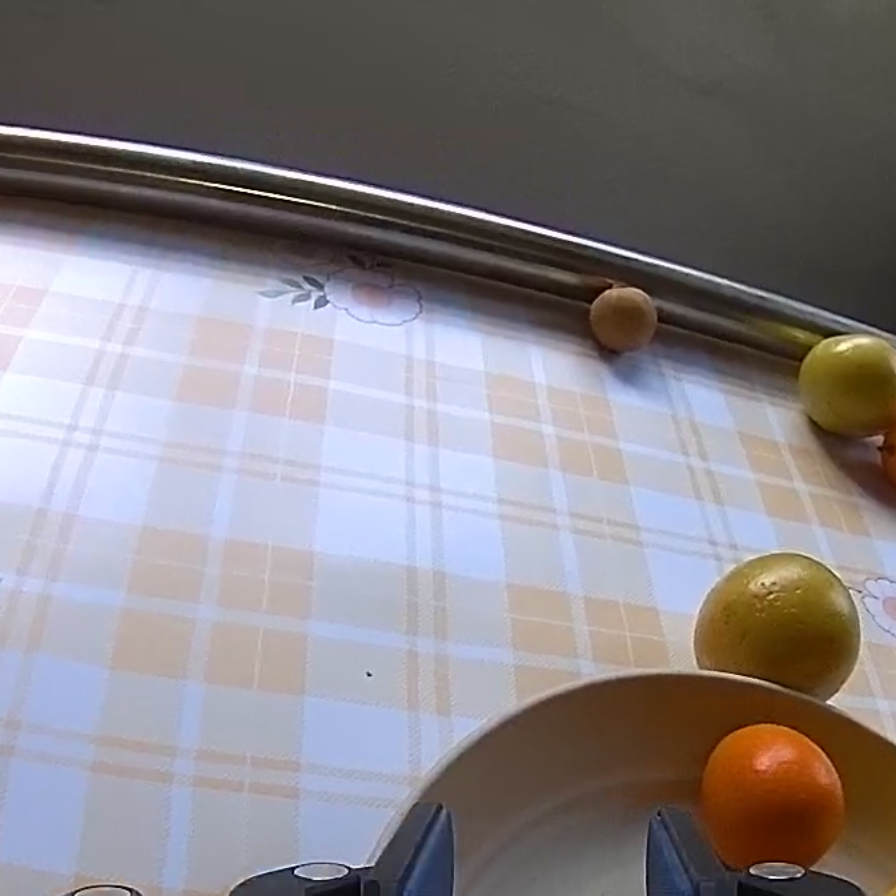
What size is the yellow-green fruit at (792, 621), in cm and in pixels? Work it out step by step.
Actual size ≈ 4.5 cm
Endpoints: (704, 599), (859, 639)
Apparent size = √((859 - 704)² + (639 - 599)²) = 160 px
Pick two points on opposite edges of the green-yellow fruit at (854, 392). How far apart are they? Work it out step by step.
Actual size ≈ 4.3 cm
Endpoints: (854, 334), (854, 436)
Apparent size = 436 - 334 = 102 px
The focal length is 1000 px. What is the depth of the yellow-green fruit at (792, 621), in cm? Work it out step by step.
Depth = focal length · actual size / apparent size = 1000 · 4.5 / 160 = 28.1 cm
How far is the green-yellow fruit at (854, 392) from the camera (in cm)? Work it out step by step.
Depth = focal length · actual size / apparent size = 1000 · 4.3 / 102 = 42.2 cm
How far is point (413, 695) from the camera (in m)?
0.252
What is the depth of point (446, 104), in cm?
126.7
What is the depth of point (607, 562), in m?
0.311
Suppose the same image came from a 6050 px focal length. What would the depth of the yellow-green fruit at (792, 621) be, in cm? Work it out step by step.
Depth = focal length · actual size / apparent size = 6050 · 4.5 / 160 = 170.2 cm
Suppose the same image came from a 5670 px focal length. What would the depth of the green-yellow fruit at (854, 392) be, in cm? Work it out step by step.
Depth = focal length · actual size / apparent size = 5670 · 4.3 / 102 = 239.0 cm
